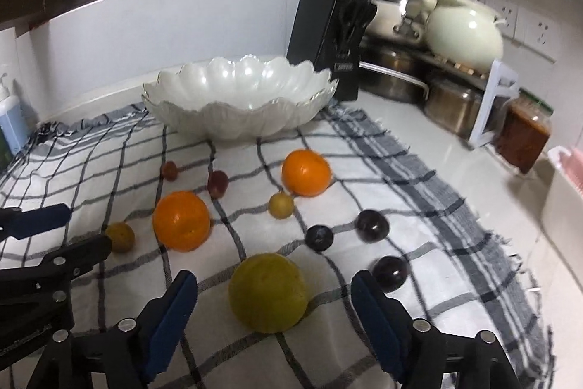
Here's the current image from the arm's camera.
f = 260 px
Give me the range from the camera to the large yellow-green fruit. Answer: About 124 mm
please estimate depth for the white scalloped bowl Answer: About 252 mm
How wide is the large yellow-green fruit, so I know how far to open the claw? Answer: About 44 mm
